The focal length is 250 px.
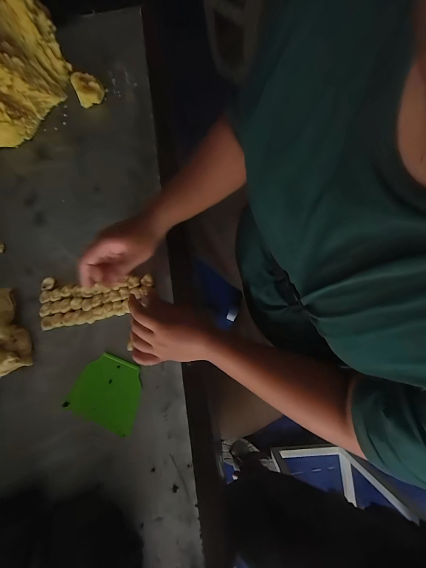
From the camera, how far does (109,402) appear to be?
0.41 metres

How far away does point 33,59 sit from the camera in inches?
19.73

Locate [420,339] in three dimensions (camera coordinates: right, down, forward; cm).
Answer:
(14.3, 3.8, 17.5)

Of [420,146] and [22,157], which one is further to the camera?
[22,157]

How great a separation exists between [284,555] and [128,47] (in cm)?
111.1

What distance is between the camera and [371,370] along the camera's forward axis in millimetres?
229

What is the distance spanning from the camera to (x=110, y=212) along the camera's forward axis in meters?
0.52

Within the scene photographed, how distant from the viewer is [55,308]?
0.45m

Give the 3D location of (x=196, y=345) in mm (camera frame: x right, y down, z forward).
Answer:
(-25, 92, 378)

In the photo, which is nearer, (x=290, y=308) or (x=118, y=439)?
(x=290, y=308)

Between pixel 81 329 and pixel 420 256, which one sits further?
pixel 81 329

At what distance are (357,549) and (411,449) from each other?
386 millimetres

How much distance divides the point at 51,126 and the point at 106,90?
0.14 meters

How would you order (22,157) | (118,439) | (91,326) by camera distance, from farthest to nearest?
1. (22,157)
2. (91,326)
3. (118,439)

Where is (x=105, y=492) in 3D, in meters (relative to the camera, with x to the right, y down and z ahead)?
(-0.165, 0.319, 0.388)

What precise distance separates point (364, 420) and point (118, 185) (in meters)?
0.54

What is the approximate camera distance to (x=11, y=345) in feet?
1.38

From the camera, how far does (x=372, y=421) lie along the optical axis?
0.813 ft

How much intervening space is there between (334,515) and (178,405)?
1.314 feet

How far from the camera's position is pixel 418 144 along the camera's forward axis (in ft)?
0.52

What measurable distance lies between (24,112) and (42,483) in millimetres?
671

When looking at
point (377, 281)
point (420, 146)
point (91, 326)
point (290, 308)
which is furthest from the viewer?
point (91, 326)

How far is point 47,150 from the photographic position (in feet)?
1.69
